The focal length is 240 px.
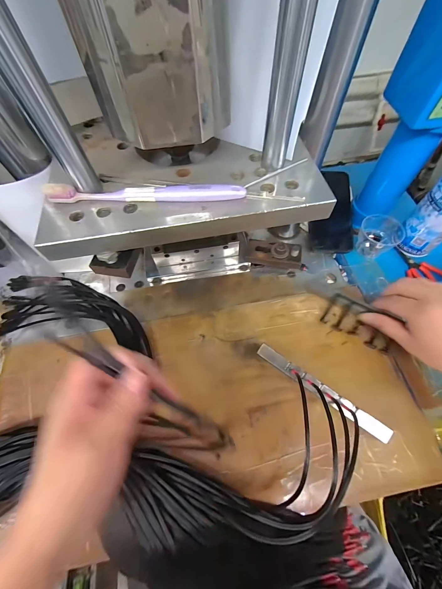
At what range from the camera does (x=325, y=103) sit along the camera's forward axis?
0.269 m

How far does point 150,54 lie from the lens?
6.17 inches

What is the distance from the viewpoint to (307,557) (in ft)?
1.007

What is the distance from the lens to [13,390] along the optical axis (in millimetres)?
331

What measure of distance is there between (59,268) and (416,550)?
0.886m

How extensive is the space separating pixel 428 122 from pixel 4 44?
43.0 centimetres

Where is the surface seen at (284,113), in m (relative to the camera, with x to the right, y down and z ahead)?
(0.055, -0.157, 0.212)

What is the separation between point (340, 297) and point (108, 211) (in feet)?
1.087

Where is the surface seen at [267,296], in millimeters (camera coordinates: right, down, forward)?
(74, 3, 394)

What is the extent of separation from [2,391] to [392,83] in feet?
2.084

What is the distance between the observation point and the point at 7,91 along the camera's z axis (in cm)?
23.0

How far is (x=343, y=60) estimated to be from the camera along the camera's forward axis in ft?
0.783

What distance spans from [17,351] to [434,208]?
63.5 centimetres

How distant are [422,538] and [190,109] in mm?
845

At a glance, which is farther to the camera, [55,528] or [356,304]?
[356,304]

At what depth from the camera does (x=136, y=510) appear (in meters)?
0.252

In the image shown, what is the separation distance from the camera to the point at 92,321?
1.237 feet

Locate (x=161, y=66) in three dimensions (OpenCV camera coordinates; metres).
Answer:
(-0.040, -0.152, 0.163)

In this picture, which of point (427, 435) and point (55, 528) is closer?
point (55, 528)

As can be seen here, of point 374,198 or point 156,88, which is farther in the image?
point 374,198

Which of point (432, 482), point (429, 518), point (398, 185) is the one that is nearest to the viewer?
point (432, 482)

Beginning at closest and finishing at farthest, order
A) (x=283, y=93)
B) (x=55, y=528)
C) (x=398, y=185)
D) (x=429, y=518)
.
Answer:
(x=55, y=528), (x=283, y=93), (x=398, y=185), (x=429, y=518)

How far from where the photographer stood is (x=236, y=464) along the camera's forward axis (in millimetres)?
289
